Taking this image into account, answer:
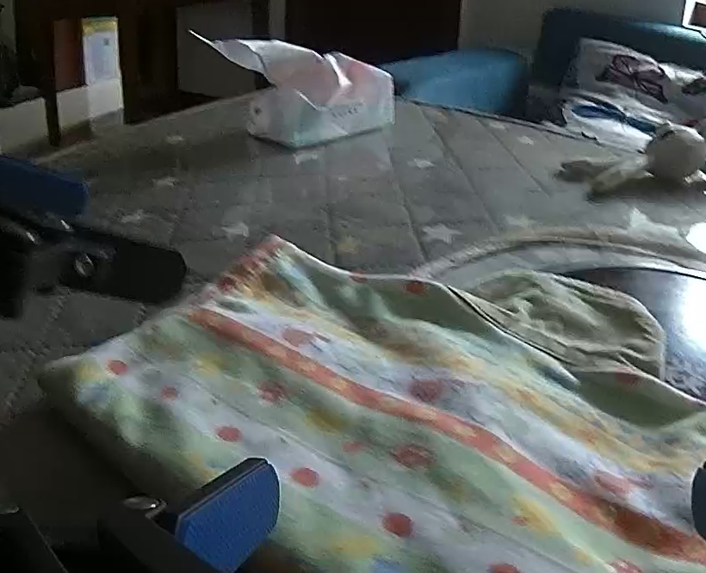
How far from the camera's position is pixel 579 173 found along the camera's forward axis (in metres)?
0.51

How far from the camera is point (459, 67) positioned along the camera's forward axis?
1590mm

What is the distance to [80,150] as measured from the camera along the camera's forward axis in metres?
0.60

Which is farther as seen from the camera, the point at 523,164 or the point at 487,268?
the point at 523,164

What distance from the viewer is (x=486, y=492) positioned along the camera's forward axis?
0.19 m

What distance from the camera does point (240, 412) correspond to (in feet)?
0.76

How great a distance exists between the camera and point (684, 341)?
0.30 metres

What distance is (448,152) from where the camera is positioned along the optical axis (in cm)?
55.5

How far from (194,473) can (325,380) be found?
2.65 inches

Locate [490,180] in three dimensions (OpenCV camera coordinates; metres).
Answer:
(0.107, -0.085, 0.493)

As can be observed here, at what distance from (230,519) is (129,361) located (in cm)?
17.6

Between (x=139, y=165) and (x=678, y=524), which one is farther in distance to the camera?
(x=139, y=165)

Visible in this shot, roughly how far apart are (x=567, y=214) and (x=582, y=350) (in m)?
0.20

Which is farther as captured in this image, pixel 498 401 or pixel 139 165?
pixel 139 165

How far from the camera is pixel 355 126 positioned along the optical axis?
596 mm

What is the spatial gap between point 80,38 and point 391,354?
4.75 meters

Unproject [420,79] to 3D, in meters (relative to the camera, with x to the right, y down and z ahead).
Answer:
(0.148, -0.493, 1.462)

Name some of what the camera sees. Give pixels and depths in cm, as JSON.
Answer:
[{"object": "plush rabbit", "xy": [666, 158], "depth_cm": 48.9}, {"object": "folded cloth", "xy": [399, 386], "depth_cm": 24.3}, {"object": "white tissue pack", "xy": [322, 102], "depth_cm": 56.6}, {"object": "grey star-quilted table cover", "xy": [399, 206], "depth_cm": 44.9}]
